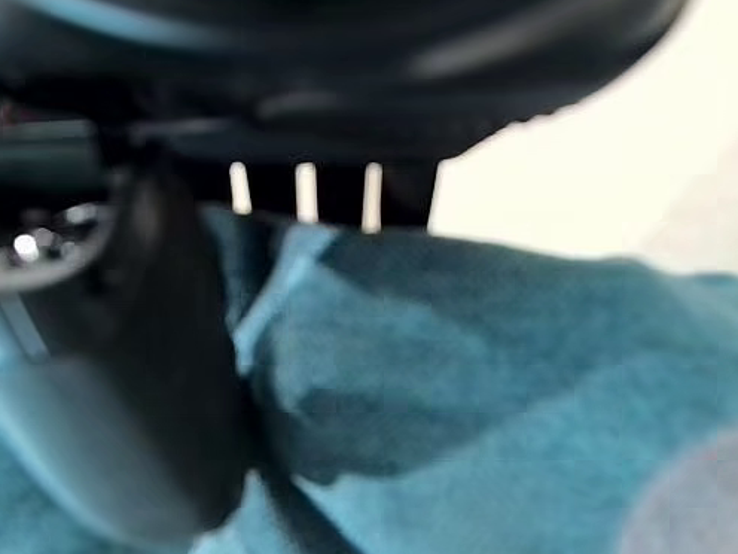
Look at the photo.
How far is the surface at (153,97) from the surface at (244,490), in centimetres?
7.3 centimetres
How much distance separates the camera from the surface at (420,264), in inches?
3.5 inches
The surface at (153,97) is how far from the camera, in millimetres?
58 millimetres
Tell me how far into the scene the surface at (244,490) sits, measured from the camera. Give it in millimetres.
88 millimetres
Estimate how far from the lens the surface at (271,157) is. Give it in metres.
0.073 metres
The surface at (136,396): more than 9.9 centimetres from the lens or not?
No
